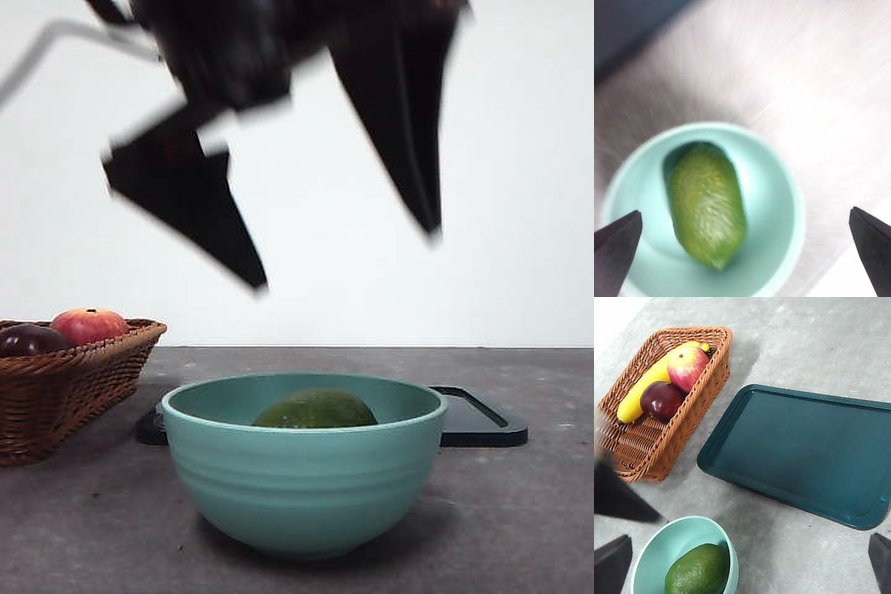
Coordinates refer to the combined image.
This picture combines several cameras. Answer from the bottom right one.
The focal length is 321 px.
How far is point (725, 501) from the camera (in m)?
0.423
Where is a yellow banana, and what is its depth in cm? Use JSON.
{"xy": [632, 402], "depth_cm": 53.5}
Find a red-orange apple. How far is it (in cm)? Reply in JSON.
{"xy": [688, 366], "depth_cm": 49.4}
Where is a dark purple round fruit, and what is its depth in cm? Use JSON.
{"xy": [662, 400], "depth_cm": 49.2}
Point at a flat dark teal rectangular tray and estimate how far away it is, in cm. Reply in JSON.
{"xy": [817, 450], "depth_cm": 40.4}
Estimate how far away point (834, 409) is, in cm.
42.5
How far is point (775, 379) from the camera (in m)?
0.503
